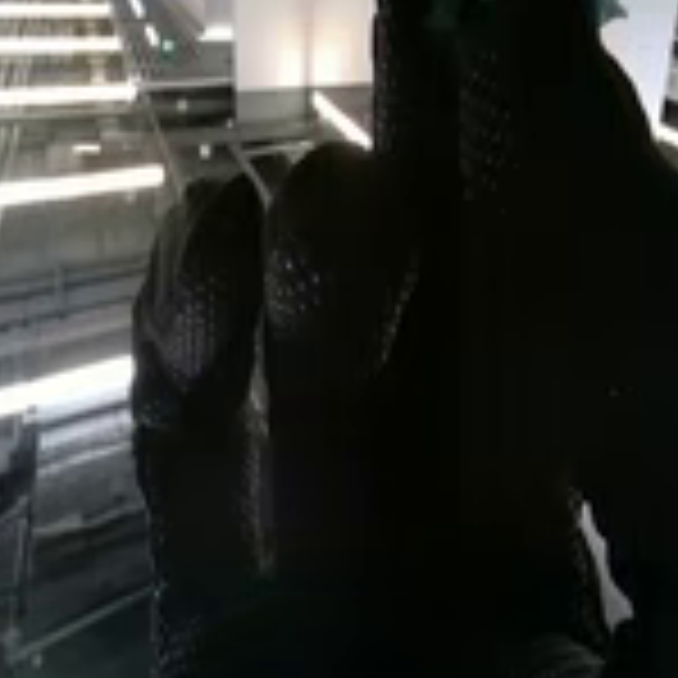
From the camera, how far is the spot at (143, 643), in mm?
2836 millimetres from the camera.
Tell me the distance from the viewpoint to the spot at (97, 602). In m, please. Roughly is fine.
About 2.93 metres from the camera.
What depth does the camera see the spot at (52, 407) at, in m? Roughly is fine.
Maybe 3.65 metres.
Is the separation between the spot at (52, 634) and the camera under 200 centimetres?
no
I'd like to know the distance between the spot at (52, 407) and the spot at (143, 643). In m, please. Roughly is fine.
Estimated: 1.41 metres.
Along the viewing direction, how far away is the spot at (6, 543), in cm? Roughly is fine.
Roughly 309 centimetres.
